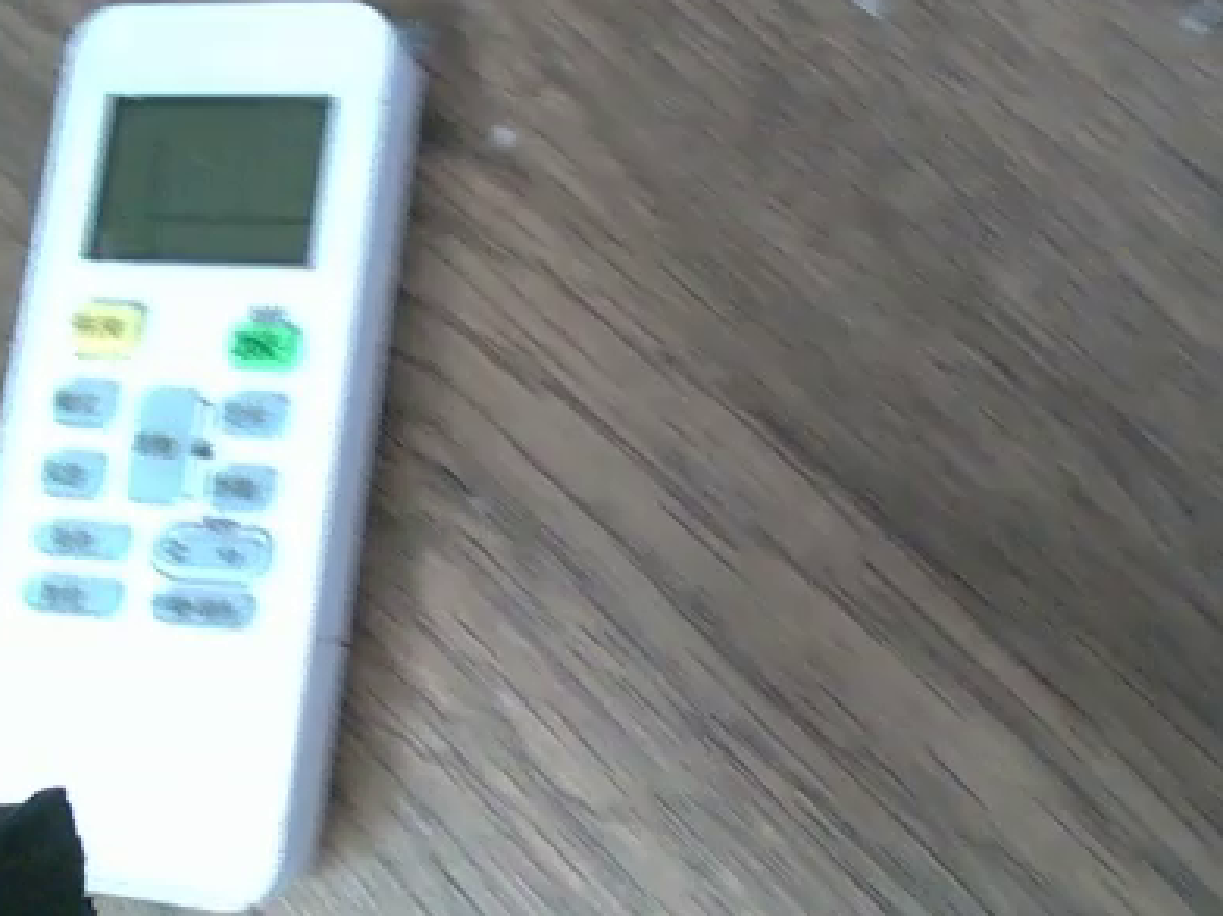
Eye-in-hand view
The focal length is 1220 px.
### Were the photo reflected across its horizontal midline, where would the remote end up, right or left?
left

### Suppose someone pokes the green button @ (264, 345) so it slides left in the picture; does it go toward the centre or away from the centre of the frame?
away from the centre

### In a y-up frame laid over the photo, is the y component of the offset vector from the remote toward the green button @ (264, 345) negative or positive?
positive

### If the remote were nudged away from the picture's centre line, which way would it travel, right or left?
left

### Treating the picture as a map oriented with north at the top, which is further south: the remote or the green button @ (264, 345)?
the remote

